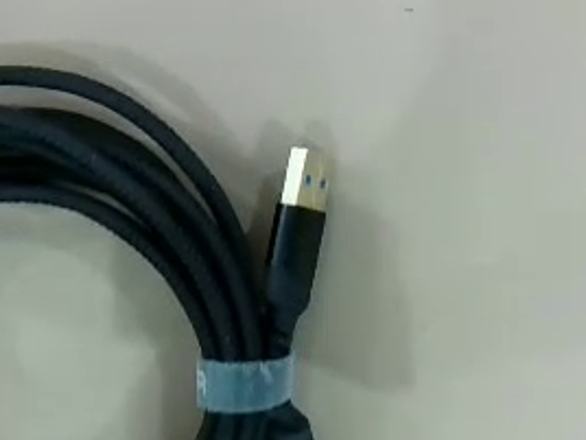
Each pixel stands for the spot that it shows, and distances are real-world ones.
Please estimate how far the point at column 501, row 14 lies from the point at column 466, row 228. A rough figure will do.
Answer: 0.05 m
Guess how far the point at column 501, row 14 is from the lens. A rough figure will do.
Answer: 0.17 m
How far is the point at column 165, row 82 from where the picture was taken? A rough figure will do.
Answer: 0.18 m
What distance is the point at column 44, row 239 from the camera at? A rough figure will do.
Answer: 0.18 m
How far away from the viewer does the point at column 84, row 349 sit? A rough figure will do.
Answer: 0.19 m
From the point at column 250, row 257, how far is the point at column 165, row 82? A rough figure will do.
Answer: 0.04 m
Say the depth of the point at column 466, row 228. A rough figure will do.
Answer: 0.18 m
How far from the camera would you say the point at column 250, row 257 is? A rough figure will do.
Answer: 0.18 m
